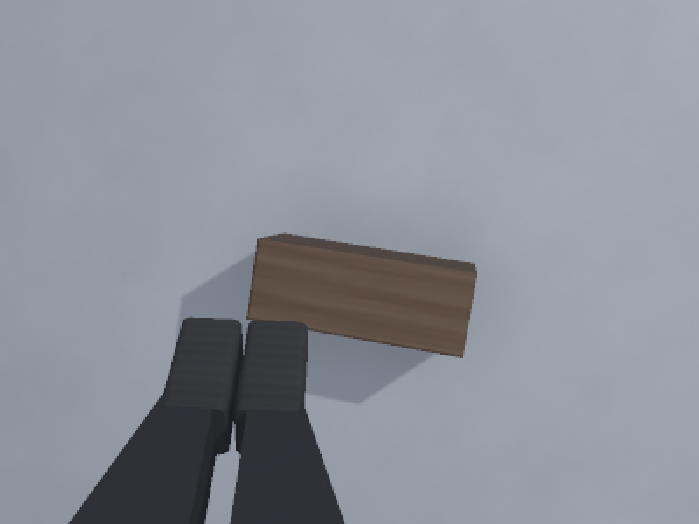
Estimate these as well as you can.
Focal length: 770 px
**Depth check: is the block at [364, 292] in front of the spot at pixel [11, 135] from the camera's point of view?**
yes

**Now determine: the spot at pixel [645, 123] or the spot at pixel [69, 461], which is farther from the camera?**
spot at pixel [69, 461]

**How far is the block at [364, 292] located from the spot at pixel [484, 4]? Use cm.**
14.5

